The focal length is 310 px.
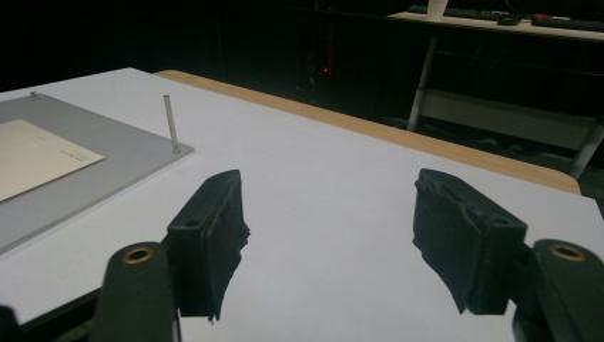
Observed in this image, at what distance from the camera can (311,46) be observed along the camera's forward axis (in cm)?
186.6

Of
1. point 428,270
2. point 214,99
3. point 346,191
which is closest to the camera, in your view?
point 428,270

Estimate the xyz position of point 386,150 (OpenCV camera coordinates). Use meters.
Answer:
(0.111, -0.027, 0.403)

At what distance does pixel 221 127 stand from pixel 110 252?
236 mm

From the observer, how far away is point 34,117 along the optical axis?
42.1cm

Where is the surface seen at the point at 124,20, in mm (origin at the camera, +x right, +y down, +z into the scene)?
(-614, -521, 1067)

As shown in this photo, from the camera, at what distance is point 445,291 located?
22.2cm

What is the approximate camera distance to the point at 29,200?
0.910 ft

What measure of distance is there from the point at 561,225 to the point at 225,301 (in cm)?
30.9

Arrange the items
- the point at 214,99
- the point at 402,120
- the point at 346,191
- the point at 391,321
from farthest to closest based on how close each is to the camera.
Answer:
the point at 402,120 → the point at 214,99 → the point at 346,191 → the point at 391,321

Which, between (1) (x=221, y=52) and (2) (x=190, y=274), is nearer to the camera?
(2) (x=190, y=274)

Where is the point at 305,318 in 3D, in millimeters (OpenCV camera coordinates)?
(3, 95, 198)

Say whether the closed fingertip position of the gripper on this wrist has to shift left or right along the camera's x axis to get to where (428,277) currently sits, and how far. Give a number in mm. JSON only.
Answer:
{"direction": "right", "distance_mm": 86}

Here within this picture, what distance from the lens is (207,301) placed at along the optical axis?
0.070 metres

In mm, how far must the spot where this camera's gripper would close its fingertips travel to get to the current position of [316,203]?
190

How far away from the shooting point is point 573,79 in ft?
4.700

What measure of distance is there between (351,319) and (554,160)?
2.146 m

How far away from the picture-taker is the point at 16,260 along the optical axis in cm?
22.2

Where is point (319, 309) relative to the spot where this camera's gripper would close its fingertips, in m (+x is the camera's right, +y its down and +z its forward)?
(0.003, 0.085, 0.091)

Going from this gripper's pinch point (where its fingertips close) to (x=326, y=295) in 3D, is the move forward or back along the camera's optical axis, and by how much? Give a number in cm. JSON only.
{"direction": "forward", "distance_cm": 10.1}

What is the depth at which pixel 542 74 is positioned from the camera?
4.946ft

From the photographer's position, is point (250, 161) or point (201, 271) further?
point (250, 161)

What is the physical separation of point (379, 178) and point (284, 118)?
0.191 m

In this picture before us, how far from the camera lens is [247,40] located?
1705 millimetres

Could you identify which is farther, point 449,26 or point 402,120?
point 402,120

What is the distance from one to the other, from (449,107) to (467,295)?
1821mm

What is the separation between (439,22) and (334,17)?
37.5cm
